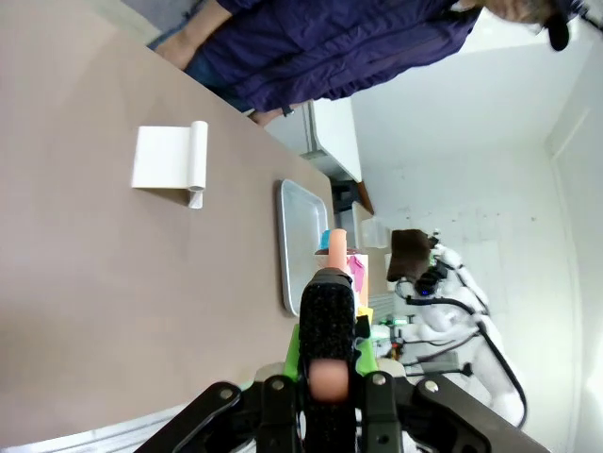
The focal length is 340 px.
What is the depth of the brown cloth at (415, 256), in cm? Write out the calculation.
Real size ~ 10.3 cm
Edge pixels: (392, 254), (429, 258)
Size in the image = sqrt((429 - 392)**2 + (258 - 254)**2) = 37 px
Distance = focal length * real size / size in the image = 340 * 10.3 / 37 = 94.6 cm
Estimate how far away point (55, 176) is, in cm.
34.6
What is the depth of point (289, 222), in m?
0.908
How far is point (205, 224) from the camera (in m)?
0.611
